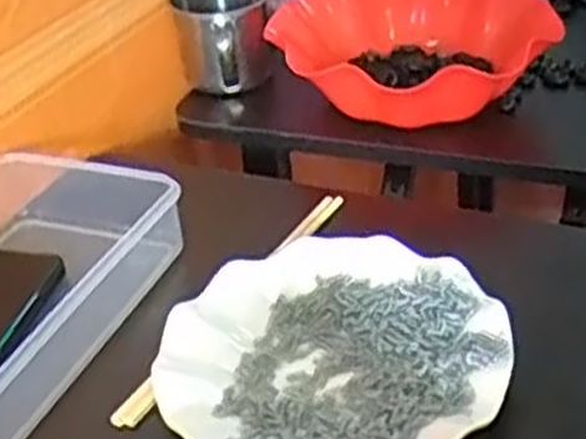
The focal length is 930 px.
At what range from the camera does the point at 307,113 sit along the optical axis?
2.516 ft

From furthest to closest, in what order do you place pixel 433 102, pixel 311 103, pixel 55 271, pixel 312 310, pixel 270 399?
pixel 311 103 > pixel 433 102 > pixel 55 271 > pixel 312 310 > pixel 270 399

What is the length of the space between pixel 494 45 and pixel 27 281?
457 millimetres

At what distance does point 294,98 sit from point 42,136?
209 millimetres

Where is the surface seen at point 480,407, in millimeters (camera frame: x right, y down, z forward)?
(92, 92, 452)

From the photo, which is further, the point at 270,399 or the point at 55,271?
the point at 55,271

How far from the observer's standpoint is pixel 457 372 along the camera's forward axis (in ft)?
1.550

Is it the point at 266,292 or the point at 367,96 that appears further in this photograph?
the point at 367,96

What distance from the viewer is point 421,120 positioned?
688 millimetres

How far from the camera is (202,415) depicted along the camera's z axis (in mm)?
474

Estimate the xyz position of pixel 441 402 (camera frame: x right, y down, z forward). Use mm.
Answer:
(73, 90, 458)

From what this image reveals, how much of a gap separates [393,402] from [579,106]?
41.6cm

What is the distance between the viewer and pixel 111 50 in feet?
2.625

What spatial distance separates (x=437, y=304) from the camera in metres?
0.517

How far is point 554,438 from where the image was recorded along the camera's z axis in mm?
446

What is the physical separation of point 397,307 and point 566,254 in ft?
0.402

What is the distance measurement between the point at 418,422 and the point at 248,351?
0.118 m

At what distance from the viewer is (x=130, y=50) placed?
2.686 ft

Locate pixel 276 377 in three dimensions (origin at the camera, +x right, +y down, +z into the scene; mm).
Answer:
(-9, 85, 507)

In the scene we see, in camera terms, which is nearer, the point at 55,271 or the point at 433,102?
the point at 55,271

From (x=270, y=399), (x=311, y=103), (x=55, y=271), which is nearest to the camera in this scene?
(x=270, y=399)

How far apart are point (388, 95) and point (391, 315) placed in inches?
7.73

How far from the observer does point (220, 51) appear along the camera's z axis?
0.763m
